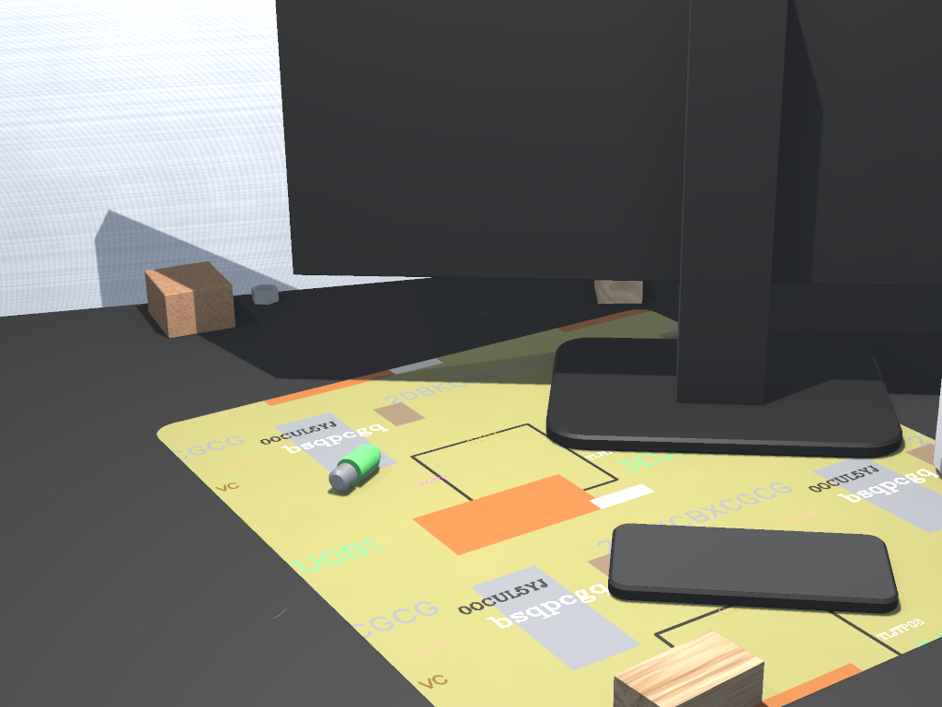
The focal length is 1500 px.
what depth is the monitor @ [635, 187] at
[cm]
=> 94.1 centimetres.
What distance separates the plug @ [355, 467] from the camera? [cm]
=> 88.0 centimetres.
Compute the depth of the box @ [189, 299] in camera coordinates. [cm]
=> 111.1 centimetres.
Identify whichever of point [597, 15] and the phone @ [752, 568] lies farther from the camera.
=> Point [597, 15].
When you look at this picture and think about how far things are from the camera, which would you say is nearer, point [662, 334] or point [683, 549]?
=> Point [683, 549].
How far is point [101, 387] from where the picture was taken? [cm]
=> 103.3 centimetres.
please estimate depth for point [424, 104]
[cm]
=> 93.5 centimetres.
